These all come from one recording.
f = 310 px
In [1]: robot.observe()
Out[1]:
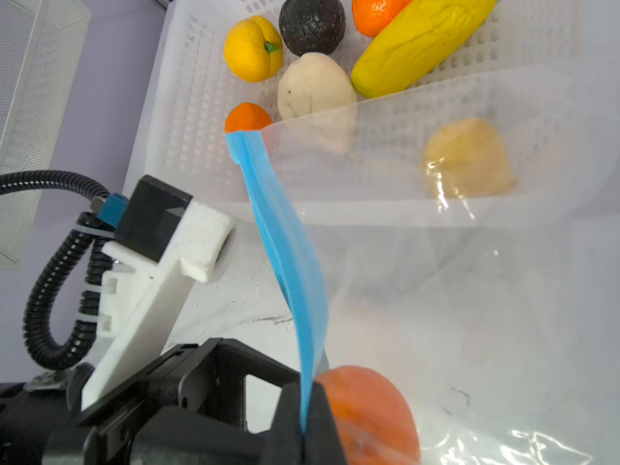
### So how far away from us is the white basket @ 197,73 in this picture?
~34.4 centimeters.

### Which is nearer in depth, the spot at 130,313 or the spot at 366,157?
The spot at 130,313.

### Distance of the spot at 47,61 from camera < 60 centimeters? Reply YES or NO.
YES.

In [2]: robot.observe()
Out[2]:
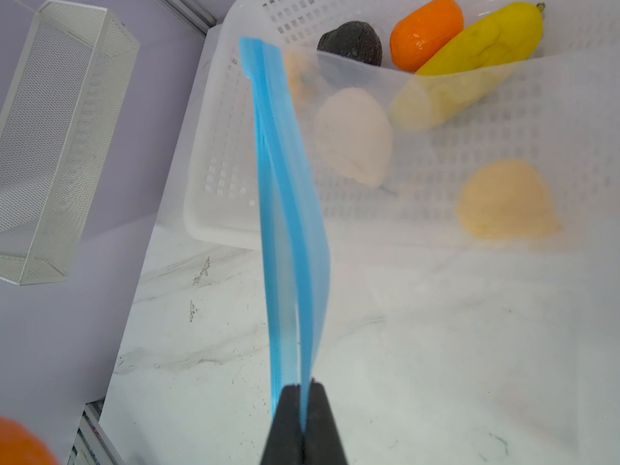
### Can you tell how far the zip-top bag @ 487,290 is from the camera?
~25.1 centimeters.

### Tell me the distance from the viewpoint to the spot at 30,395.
~50.4 centimeters.

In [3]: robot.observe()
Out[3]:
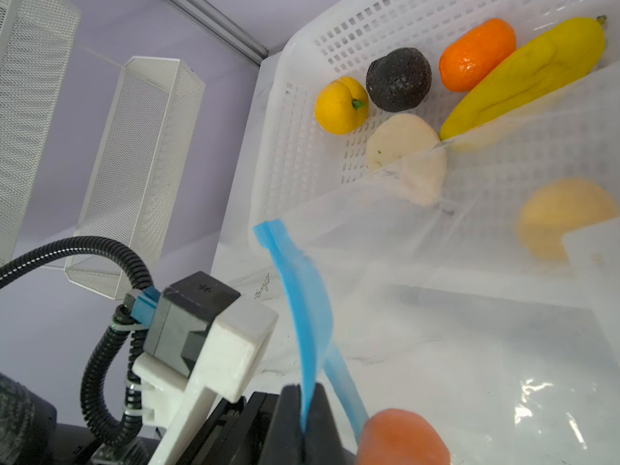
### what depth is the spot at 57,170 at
~46.7 centimeters.

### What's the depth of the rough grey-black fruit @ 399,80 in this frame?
~32.1 centimeters.

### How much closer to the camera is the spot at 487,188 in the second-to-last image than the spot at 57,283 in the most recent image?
28.1 centimeters.

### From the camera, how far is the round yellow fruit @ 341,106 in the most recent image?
~36.8 centimeters.

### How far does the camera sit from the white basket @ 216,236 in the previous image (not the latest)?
~29.6 centimeters.

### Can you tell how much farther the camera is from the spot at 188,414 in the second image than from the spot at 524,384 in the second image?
~18.7 centimeters.

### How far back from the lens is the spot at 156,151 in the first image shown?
~31.2 centimeters.

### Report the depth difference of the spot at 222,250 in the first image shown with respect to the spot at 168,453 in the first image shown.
~3.7 centimeters.

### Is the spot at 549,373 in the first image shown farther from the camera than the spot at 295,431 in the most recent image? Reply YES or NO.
YES.

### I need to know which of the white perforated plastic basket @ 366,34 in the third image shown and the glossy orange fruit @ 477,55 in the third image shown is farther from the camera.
The white perforated plastic basket.

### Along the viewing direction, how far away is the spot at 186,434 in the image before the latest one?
~41.0 centimeters.

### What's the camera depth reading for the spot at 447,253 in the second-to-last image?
~27.2 centimeters.

